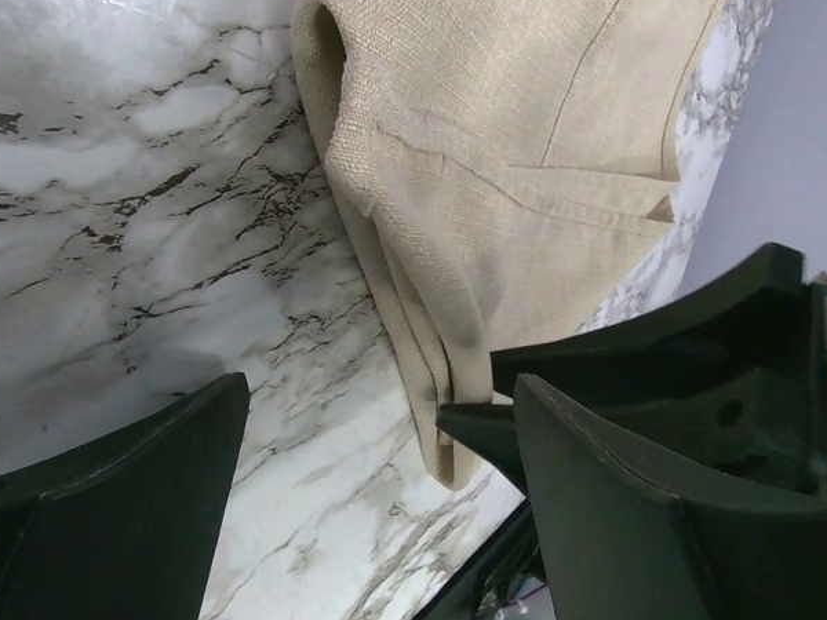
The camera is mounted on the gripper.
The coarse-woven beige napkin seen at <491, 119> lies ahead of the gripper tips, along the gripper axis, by 10cm.
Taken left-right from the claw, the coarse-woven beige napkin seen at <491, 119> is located 4cm to the right.
